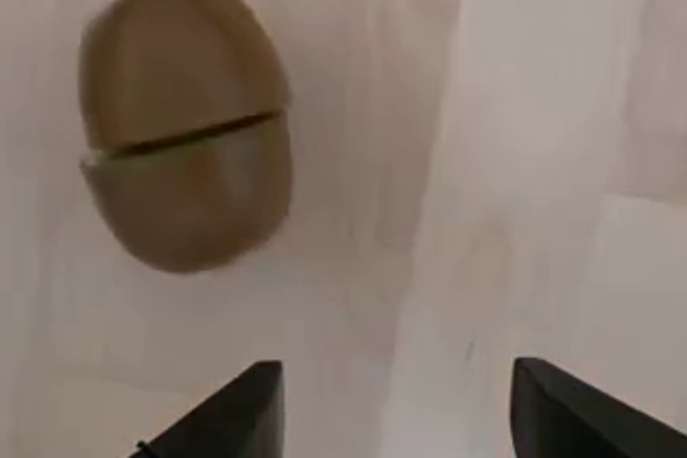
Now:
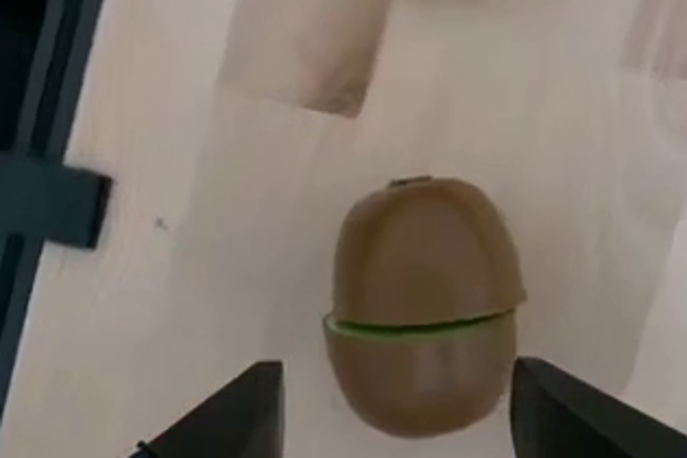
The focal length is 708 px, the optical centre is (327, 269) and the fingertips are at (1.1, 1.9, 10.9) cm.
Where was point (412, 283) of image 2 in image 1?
[160, 90]
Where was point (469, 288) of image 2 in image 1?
[223, 90]
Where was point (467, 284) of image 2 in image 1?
[220, 86]
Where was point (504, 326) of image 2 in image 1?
[274, 130]
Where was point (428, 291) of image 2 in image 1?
[179, 97]
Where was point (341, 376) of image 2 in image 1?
[107, 215]
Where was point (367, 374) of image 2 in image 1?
[132, 207]
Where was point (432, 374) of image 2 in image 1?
[202, 194]
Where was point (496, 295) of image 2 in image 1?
[250, 94]
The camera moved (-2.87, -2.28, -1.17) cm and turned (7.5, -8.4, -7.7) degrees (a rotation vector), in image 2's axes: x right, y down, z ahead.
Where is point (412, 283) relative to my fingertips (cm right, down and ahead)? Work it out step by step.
Match in image 1: (160, 90)
Lens distortion: small
Corrected for the turn = (160, 90) rotated by (-7.5, 8.4, 7.7) degrees = (287, 176)
Disparity in x = 287 − 412 = -125 px
Pixels from centre = 287 − 327 = -40 px
Depth = (focal length × move right − pixels from centre × move ahead) ÷ disparity = (708 × (-2.87) − (-40) × (-1.17)) ÷ (-125) = (-2031.96 − 46.8) ÷ (-125) = -2078.76 ÷ (-125) = 16.6 cm
Right of the camera = (x − centre x) × depth ÷ focal length = (412 − 327) × 16.6 ÷ 708 = 2.0 cm
Down from the camera = (y − centre y) × depth ÷ focal length = (283 − 269) × 16.6 ÷ 708 = 0.3 cm
From the fingertips = (right, down, depth) − fingertips = (2.0, 0.3, 16.6) − (1.1, 1.9, 10.9) = (0.9, -1.6, 5.7) cm
Between the fingers? no
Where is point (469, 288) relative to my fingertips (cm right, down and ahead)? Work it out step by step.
Match in image 1: (223, 90)
Lens distortion: small
Corrected for the turn = (223, 90) rotated by (-7.5, 8.4, 7.7) degrees = (347, 182)
Disparity in x = 347 − 469 = -122 px
Pixels from centre = 347 − 327 = 20 px
Depth = (focal length × move right − pixels from centre × move ahead) ÷ disparity = (708 × (-2.87) − 20 × (-1.17)) ÷ (-122) = (-2031.96 − (-23.4)) ÷ (-122) = -2008.56 ÷ (-122) = 16.5 cm
Right of the camera = (x − centre x) × depth ÷ focal length = (469 − 327) × 16.5 ÷ 708 = 3.3 cm
Down from the camera = (y − centre y) × depth ÷ focal length = (288 − 269) × 16.5 ÷ 708 = 0.4 cm
From the fingertips = (right, down, depth) − fingertips = (3.3, 0.4, 16.5) − (1.1, 1.9, 10.9) = (2.2, -1.5, 5.6) cm
Between the fingers? no
